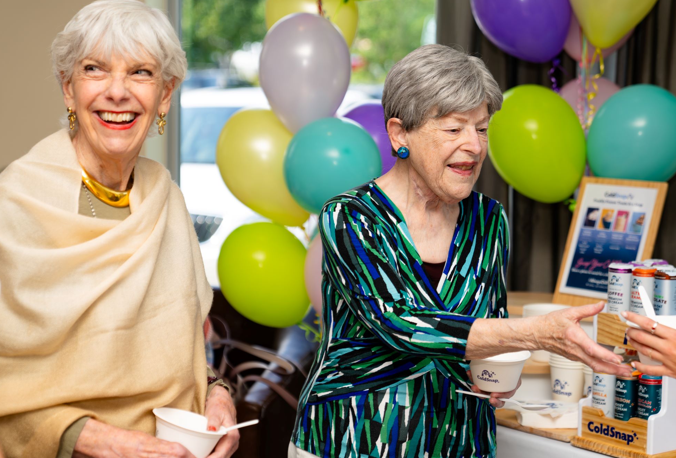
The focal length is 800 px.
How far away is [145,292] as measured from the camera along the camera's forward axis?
148 centimetres

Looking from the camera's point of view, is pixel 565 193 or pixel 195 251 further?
pixel 565 193

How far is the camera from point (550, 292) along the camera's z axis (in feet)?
10.5

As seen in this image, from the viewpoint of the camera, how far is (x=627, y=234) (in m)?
2.64

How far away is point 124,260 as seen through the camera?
58.2 inches

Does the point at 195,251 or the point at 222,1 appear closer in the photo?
the point at 195,251

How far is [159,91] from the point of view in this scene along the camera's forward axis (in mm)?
1524

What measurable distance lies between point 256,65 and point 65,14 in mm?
975

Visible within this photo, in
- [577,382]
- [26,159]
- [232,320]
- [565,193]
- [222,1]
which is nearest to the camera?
[26,159]

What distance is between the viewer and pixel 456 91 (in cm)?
155

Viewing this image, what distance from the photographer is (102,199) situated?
151 cm

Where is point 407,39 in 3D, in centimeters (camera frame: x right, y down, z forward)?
(38, -104, 440)

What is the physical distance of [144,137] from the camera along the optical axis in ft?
5.00

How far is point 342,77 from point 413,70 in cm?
125

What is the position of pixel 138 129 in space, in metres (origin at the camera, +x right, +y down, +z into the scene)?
(-0.37, -0.18, 1.50)

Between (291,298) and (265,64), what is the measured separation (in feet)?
2.73

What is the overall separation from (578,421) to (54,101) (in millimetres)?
3037

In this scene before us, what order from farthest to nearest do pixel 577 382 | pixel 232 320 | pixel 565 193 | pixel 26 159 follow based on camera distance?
pixel 232 320 → pixel 565 193 → pixel 577 382 → pixel 26 159

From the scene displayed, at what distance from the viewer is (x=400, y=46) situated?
14.6 ft

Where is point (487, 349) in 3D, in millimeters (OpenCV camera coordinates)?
(266, 214, 1410)

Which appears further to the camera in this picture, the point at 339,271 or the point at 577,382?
the point at 577,382

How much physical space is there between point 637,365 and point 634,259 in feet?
3.96

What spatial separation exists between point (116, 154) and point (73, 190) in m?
0.10
